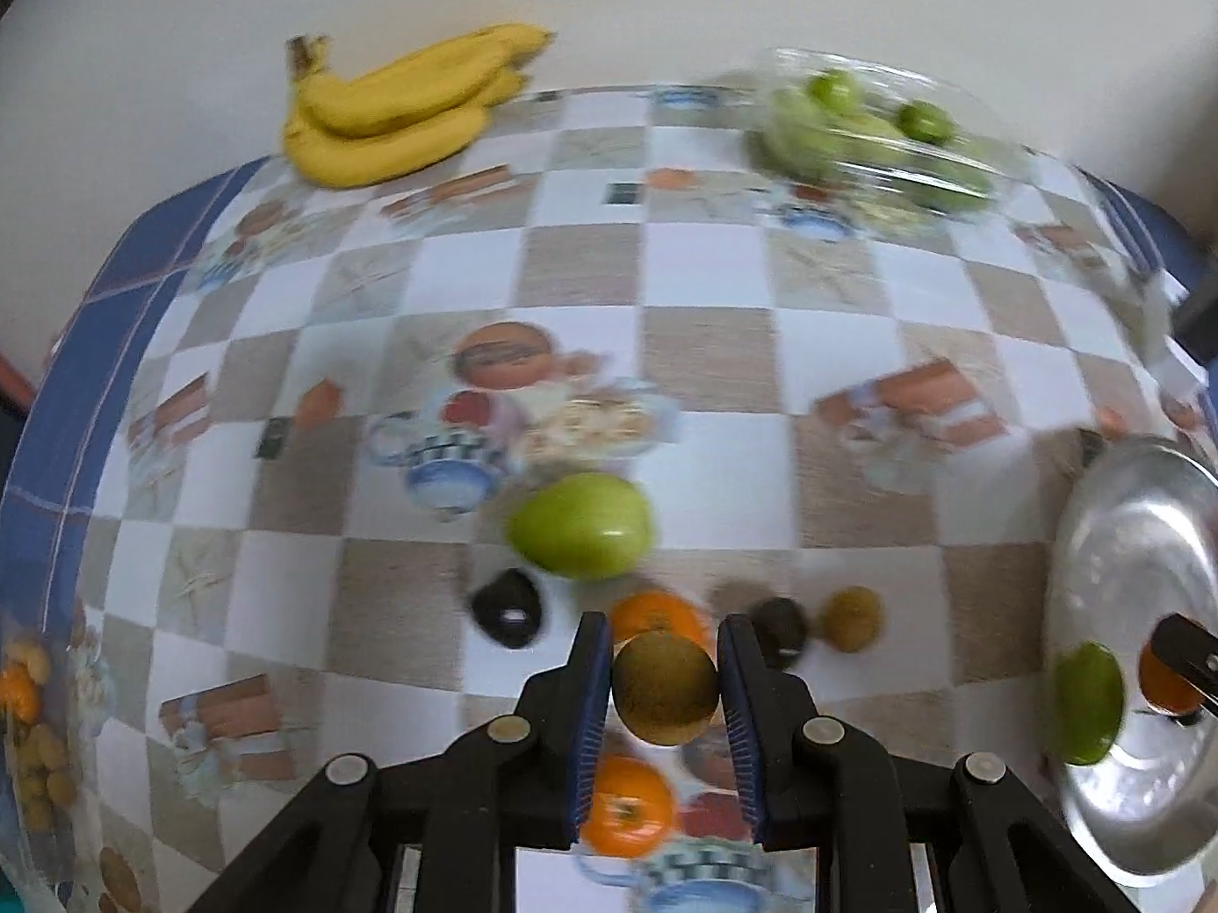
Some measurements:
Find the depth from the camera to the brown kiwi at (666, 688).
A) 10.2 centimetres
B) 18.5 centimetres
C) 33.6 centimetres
A) 10.2 centimetres
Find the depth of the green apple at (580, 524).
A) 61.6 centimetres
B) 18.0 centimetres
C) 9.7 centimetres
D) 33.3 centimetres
B) 18.0 centimetres
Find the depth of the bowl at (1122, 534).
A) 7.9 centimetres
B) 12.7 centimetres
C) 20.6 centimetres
C) 20.6 centimetres
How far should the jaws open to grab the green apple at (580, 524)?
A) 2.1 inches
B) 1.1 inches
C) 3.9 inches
A) 2.1 inches
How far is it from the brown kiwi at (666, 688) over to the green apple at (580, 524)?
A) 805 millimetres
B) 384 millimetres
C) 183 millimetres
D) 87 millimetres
D) 87 millimetres
